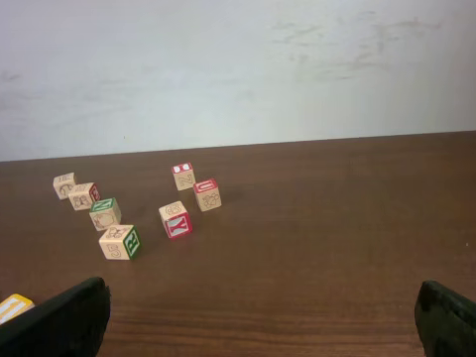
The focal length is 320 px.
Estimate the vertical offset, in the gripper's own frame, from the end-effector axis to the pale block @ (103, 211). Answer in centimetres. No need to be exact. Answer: It's 15 cm down.
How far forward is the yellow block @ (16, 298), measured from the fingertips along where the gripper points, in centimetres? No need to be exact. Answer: I'd say 15 cm.
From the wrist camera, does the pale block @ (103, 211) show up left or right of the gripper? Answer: It's left for the pale block @ (103, 211).
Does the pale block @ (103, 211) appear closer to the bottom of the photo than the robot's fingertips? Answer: No.
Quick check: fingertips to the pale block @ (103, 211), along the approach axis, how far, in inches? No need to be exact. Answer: Around 12 in to go.
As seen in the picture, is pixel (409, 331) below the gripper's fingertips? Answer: Yes.
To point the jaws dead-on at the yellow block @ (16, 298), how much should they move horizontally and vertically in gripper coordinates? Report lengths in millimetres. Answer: Shift 229 mm left and 156 mm down.
